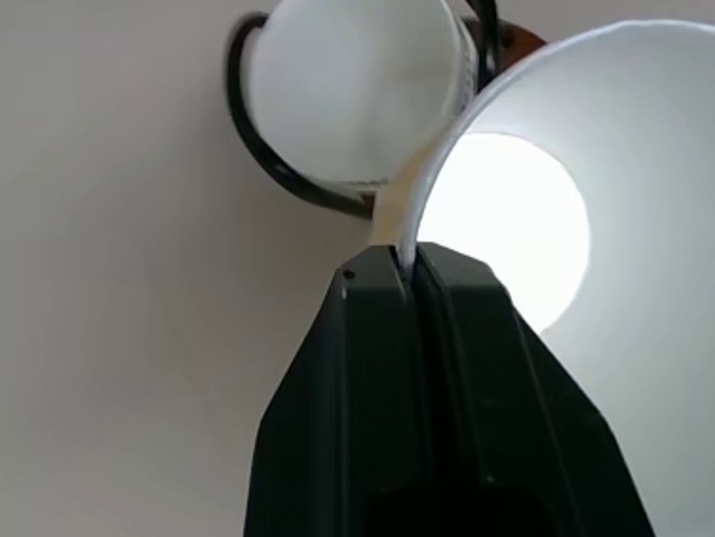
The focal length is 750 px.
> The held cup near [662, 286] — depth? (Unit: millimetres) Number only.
149
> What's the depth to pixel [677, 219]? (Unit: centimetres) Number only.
14
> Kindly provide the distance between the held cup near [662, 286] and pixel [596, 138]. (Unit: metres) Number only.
0.03
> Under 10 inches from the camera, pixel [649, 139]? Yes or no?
yes
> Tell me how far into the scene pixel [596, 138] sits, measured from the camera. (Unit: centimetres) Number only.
15
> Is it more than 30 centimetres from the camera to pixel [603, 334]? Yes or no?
no
